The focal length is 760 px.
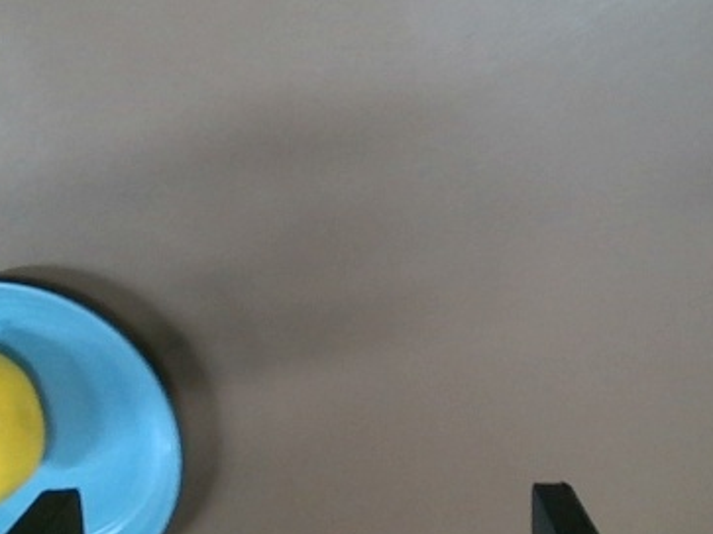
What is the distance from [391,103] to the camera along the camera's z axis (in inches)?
15.47

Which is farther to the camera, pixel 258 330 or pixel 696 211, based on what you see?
pixel 258 330

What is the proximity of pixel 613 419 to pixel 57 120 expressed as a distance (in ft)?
1.147

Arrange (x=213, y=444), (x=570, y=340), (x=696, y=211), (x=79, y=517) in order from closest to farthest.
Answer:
(x=79, y=517) → (x=696, y=211) → (x=570, y=340) → (x=213, y=444)

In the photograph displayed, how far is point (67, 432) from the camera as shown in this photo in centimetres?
45.2

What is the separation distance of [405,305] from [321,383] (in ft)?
0.224

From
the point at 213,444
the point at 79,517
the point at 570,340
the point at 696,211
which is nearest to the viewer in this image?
the point at 79,517

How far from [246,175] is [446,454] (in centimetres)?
19.6

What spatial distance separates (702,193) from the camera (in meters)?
0.392

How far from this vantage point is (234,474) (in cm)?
46.2

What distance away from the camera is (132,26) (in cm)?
39.3

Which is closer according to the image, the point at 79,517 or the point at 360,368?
the point at 79,517

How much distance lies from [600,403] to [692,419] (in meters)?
0.052

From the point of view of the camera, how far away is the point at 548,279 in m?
0.412

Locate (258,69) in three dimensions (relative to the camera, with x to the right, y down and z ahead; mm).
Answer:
(-52, -104, 394)

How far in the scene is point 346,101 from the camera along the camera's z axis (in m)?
0.395

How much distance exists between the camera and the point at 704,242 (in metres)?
0.399

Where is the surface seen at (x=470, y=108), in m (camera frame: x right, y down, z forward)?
(0.059, -0.082, 0.390)

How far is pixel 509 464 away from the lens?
44.4 cm

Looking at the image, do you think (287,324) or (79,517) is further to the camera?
(287,324)

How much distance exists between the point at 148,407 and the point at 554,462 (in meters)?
0.234

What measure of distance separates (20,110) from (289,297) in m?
0.180

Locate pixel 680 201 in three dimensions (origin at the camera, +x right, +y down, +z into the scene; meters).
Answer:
(0.169, -0.035, 0.394)
